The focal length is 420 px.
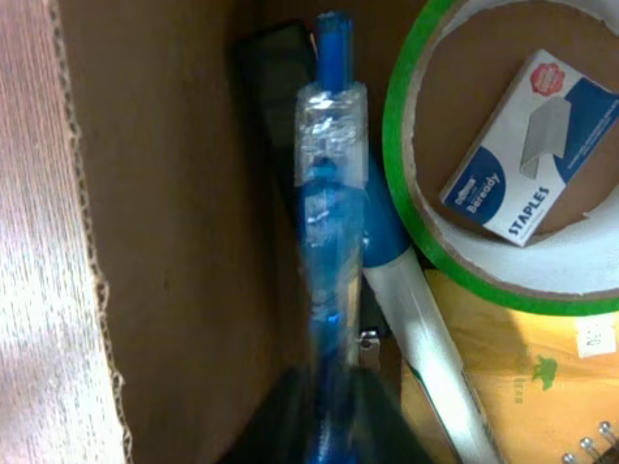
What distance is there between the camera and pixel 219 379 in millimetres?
102

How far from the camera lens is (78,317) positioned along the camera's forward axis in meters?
0.18

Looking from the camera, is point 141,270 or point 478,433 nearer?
point 141,270

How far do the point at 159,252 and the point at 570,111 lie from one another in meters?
0.12

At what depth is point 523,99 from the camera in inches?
4.76

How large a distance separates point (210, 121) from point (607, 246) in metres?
0.11

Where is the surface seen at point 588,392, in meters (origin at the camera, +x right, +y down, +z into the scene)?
(0.098, 0.056, 0.142)

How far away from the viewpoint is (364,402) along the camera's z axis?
75mm

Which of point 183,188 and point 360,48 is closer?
point 183,188

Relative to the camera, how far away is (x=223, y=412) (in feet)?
0.34

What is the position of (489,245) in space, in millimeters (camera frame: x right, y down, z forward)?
(56, 4, 127)

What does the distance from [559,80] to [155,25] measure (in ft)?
0.36

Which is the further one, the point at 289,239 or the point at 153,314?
the point at 289,239

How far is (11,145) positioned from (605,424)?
0.798ft

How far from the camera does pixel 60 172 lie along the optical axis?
0.17 metres

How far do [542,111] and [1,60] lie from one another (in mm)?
189

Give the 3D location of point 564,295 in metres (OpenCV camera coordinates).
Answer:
(0.062, 0.015, 0.099)

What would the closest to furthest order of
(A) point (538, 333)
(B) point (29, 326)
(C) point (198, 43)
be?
1. (C) point (198, 43)
2. (A) point (538, 333)
3. (B) point (29, 326)

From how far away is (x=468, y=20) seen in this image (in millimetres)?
125

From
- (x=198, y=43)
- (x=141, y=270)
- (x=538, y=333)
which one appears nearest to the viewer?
(x=141, y=270)

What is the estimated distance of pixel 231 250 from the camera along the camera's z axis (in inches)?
4.34

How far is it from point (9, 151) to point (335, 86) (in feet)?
0.50

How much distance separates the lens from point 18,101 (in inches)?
6.46
